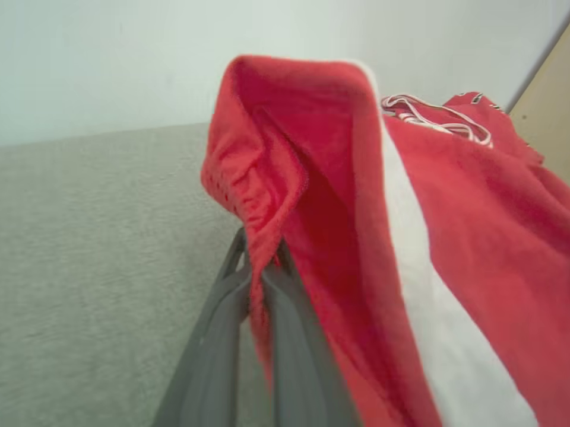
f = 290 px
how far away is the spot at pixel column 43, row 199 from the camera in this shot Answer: About 0.173 m from the camera.
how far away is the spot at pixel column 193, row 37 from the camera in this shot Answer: About 0.401 m from the camera.
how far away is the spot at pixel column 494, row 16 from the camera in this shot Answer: About 0.764 m from the camera.
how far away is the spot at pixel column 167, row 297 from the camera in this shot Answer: About 0.142 m from the camera.
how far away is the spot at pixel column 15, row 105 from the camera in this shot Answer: About 0.319 m from the camera.
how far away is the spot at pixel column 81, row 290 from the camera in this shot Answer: About 0.132 m from the camera.
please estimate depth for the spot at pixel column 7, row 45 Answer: It's 0.285 m away.
